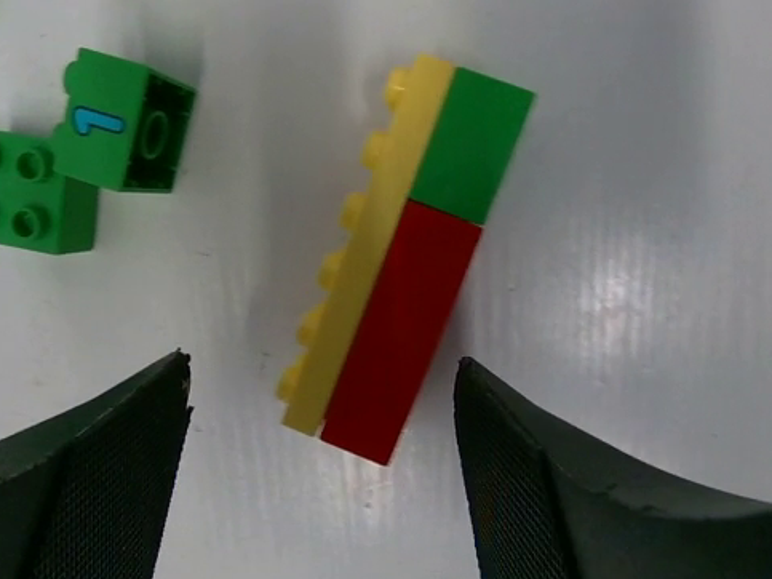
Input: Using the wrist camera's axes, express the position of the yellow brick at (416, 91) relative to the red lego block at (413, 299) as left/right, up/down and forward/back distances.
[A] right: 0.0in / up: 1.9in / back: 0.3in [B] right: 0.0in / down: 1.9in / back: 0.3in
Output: A
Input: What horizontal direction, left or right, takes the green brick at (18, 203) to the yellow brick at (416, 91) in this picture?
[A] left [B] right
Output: B
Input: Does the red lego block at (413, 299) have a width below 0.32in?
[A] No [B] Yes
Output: A
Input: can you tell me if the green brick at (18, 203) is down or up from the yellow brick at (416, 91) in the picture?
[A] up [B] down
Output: B
